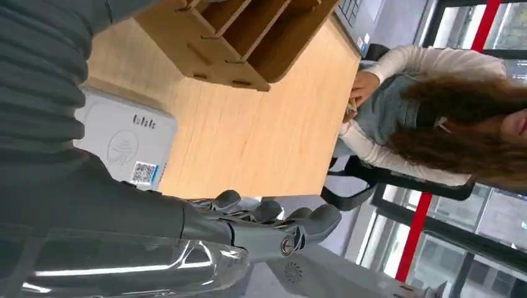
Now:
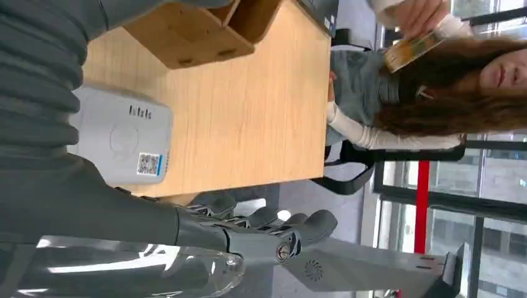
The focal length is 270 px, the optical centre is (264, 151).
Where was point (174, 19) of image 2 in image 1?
[194, 41]
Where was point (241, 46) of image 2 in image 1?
[257, 82]
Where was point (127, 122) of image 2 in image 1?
[129, 131]
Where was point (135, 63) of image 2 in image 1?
[149, 67]
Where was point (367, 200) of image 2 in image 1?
[362, 213]
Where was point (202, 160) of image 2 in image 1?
[201, 168]
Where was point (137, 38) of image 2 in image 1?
[156, 43]
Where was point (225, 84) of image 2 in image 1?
[240, 95]
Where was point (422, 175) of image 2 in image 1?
[422, 204]
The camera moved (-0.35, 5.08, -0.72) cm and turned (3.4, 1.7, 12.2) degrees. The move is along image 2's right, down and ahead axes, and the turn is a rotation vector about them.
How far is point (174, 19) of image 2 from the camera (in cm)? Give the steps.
In image 1: (194, 41)
Lens distortion: small
With the camera's turn undone = (194, 41) rotated by (-3.4, -1.7, -12.2) degrees = (167, 76)
Disparity in y = 76 - 19 = 57 px
Pixels from centre = 76 - 151 = -75 px
Depth = (focal length * move down - pixels from centre * move ahead) / disparity = (270 * 5.08 - (-75) * (-0.72)) / 57 = (1371.6 - 54) / 57 = 1317.6 / 57 = 23.1 cm
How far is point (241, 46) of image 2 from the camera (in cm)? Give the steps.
In image 1: (257, 82)
Lens distortion: small
With the camera's turn undone = (257, 82) rotated by (-3.4, -1.7, -12.2) degrees = (237, 102)
Disparity in y = 102 - 46 = 56 px
Pixels from centre = 102 - 151 = -49 px
Depth = (focal length * move down - pixels from centre * move ahead) / disparity = (270 * 5.08 - (-49) * (-0.72)) / 56 = (1371.6 - 35.28) / 56 = 1336.32 / 56 = 23.9 cm
